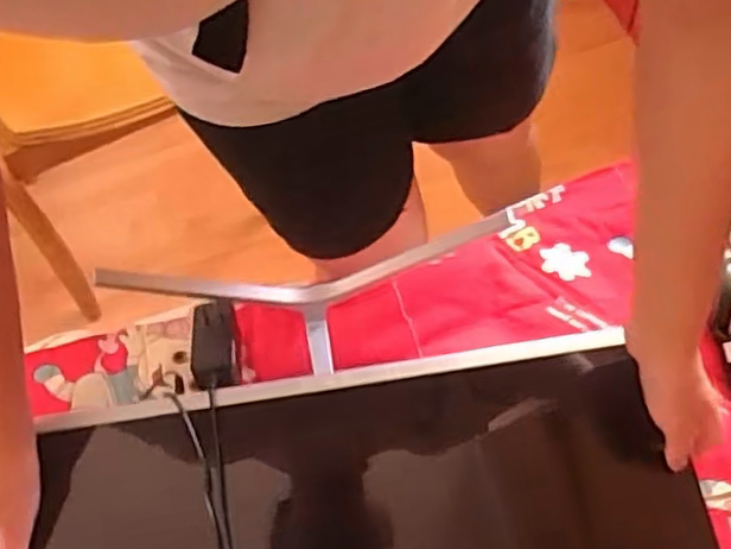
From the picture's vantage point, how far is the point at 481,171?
100.1 centimetres

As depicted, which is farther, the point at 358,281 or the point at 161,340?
the point at 161,340

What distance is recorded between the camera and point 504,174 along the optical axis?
96.5 centimetres

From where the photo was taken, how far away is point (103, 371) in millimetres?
747

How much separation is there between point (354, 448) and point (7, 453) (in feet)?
1.599

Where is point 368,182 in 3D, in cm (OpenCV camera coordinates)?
(0.3, -8.7, 73.5)

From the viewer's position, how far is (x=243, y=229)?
1.447 m

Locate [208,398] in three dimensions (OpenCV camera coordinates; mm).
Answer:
(-124, 98, 611)

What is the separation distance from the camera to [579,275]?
0.812 metres

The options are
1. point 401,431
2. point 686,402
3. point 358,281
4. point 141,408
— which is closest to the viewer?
point 686,402

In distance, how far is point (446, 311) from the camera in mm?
783

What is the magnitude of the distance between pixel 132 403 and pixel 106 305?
2.255ft

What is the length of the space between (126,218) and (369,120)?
2.691ft

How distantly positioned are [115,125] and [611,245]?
793 millimetres

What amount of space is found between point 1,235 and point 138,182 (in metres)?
0.939

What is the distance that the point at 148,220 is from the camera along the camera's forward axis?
1.424 m

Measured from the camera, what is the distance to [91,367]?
2.444 feet

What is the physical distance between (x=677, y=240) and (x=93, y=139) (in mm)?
983

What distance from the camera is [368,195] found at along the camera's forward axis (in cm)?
73.6

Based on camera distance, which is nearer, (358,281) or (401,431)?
(358,281)

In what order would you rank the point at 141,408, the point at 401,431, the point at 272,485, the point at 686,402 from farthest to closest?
the point at 272,485
the point at 401,431
the point at 141,408
the point at 686,402

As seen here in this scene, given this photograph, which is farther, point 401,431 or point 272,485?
point 272,485

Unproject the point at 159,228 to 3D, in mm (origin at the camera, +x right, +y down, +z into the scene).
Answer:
(-378, -84, 1426)
